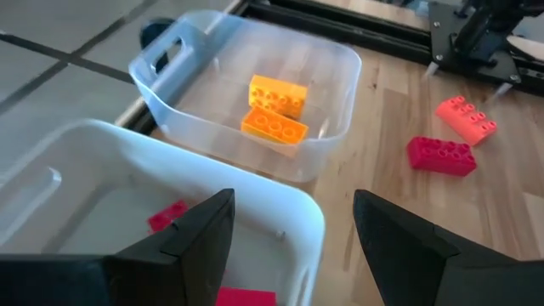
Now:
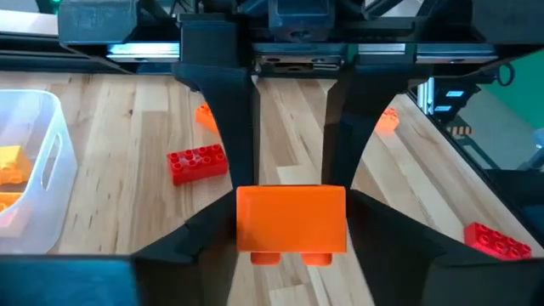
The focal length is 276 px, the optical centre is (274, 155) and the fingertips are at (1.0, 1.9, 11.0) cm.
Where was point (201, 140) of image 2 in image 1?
[440, 134]
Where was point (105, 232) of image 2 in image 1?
[351, 184]
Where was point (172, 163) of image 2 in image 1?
[421, 146]
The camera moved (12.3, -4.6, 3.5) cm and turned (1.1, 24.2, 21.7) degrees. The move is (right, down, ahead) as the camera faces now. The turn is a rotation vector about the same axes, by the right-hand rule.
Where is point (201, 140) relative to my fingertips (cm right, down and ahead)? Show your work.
Same point in image 1: (440, 134)
Lens distortion: small
Corrected for the turn = (440, 134) rotated by (-1.1, -24.2, -21.7) degrees = (294, 110)
Parallax in x = 294 − 201 = 93 px
Pixels from centre = 294 − 274 = 20 px
Depth = (focal length × move right − pixels from centre × move ahead) ÷ parallax = (276 × 12.3 − 20 × 3.5) ÷ 93 = (3394.8 − 70) ÷ 93 = 3324.8 ÷ 93 = 35.8 cm
Right of the camera = (x − centre x) × depth ÷ focal length = (201 − 274) × 35.8 ÷ 276 = -9.5 cm
Down from the camera = (y − centre y) × depth ÷ focal length = (140 − 155) × 35.8 ÷ 276 = -1.9 cm
From the fingertips = (right, down, depth) − fingertips = (-9.5, -1.9, 35.8) − (1.0, 1.9, 11.0) = (-10.5, -3.8, 24.8) cm
Is that point where the fingertips would close? no
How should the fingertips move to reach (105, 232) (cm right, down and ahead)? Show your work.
Same point in image 1: (351, 184)
Lens distortion: small
Corrected for the turn = (351, 184) rotated by (-1.1, -24.2, -21.7) degrees = (241, 180)
Parallax in x = 241 − 105 = 136 px
Pixels from centre = 241 − 274 = -33 px
Depth = (focal length × move right − pixels from centre × move ahead) ÷ parallax = (276 × 12.3 − (-33) × 3.5) ÷ 136 = (3394.8 − (-115.5)) ÷ 136 = 3510.3 ÷ 136 = 25.8 cm
Right of the camera = (x − centre x) × depth ÷ focal length = (105 − 274) × 25.8 ÷ 276 = -15.8 cm
Down from the camera = (y − centre y) × depth ÷ focal length = (232 − 155) × 25.8 ÷ 276 = 7.2 cm
From the fingertips = (right, down, depth) − fingertips = (-15.8, 7.2, 25.8) − (1.0, 1.9, 11.0) = (-16.8, 5.3, 14.8) cm
Is that point where the fingertips would close? no
